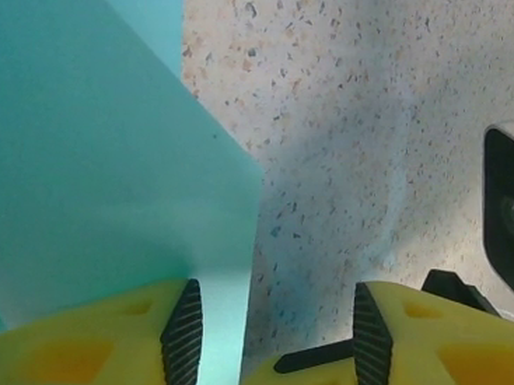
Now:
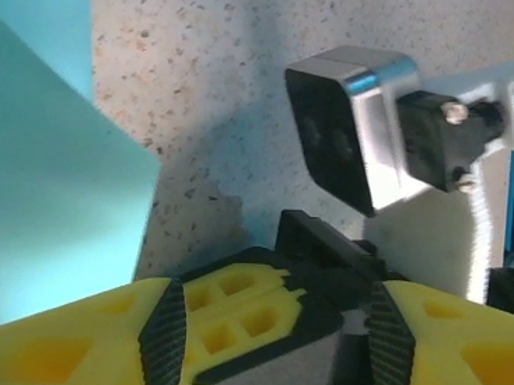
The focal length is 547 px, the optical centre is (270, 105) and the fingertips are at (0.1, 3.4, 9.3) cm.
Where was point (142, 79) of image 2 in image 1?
[244, 104]
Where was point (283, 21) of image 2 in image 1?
[382, 39]
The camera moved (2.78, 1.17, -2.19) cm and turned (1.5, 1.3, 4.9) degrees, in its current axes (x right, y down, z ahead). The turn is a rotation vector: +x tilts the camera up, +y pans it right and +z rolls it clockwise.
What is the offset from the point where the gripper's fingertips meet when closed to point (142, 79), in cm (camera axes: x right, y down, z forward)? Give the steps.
Same point in image 1: (244, 104)
Lens distortion: small
Without the rotation = (244, 104) rotated by (-1.5, -1.3, -4.9) degrees = (232, 121)
Shift in x = 232 − 142 = 90 px
Pixels from centre = 232 − 270 = -38 px
Depth = (focal length × move right − pixels from centre × move ahead) / shift = (547 × 2.78 − (-38) × (-2.19)) / 90 = (1520.66 − 83.22) / 90 = 1437.44 / 90 = 16.0 cm
Right of the camera = (x − centre x) × depth / focal length = (142 − 270) × 16.0 / 547 = -3.7 cm
Down from the camera = (y − centre y) × depth / focal length = (79 − 105) × 16.0 / 547 = -0.8 cm
Offset = (right, down, depth) − fingertips = (-3.7, -0.8, 16.0) − (0.1, 3.4, 9.3) = (-3.8, -4.2, 6.7) cm
Between the fingers? no
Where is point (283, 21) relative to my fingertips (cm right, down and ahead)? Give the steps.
Same point in image 1: (382, 39)
Lens distortion: small
Without the rotation = (382, 39) rotated by (-1.5, -1.3, -4.9) degrees = (363, 45)
Shift in x = 363 − 283 = 80 px
Pixels from centre = 363 − 270 = 93 px
Depth = (focal length × move right − pixels from centre × move ahead) / shift = (547 × 2.78 − 93 × (-2.19)) / 80 = (1520.66 − (-203.67)) / 80 = 1724.33 / 80 = 21.6 cm
Right of the camera = (x − centre x) × depth / focal length = (283 − 270) × 21.6 / 547 = 0.5 cm
Down from the camera = (y − centre y) × depth / focal length = (21 − 105) × 21.6 / 547 = -3.3 cm
Offset = (right, down, depth) − fingertips = (0.5, -3.3, 21.6) − (0.1, 3.4, 9.3) = (0.4, -6.7, 12.3) cm
Between the fingers? no
